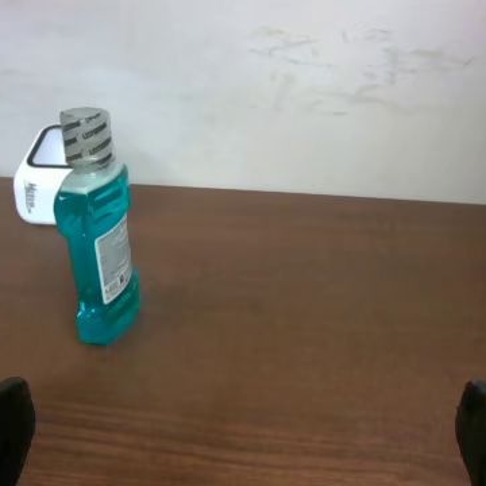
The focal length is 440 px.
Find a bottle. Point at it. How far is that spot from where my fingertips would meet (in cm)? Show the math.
Where the fingertips would meet: pixel (242, 402), depth ≈ 9.5 cm
Bottle: pixel (92, 200), depth ≈ 28.7 cm
Forward = object depth - fingertip depth = 28.7 - 9.5 = 19.2 cm
Right of the fingertips ≈ -9.9 cm
Down from the fingertips ≈ -6.2 cm
Total distance = √(forward² + right² + down²) = √(19.2² + (-9.9)² + (-6.2)²) = 22.5 cm
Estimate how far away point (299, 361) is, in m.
0.341
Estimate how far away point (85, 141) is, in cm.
28.1
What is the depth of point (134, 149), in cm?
61.6
